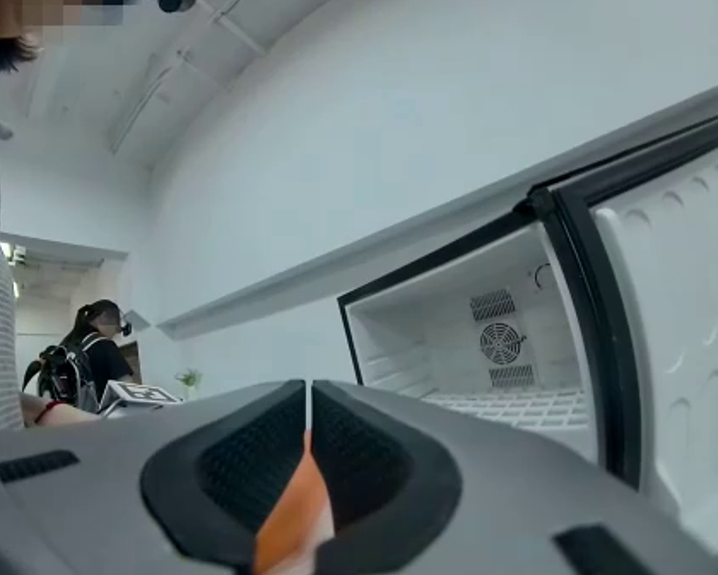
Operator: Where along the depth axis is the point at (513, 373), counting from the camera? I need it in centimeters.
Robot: 48.2 centimeters.
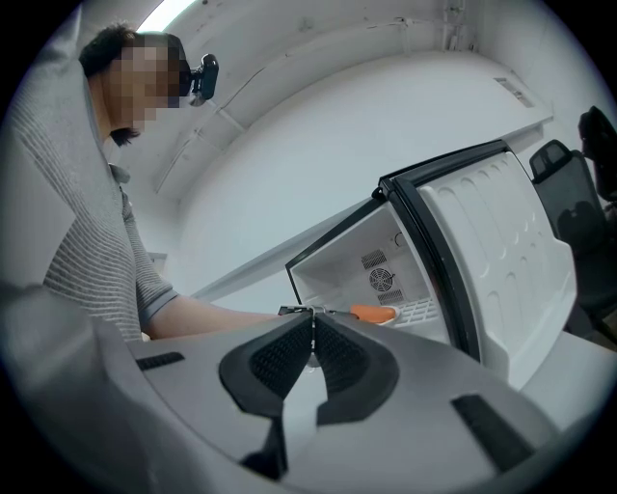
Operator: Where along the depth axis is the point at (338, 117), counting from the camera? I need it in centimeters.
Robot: 101.5 centimeters.
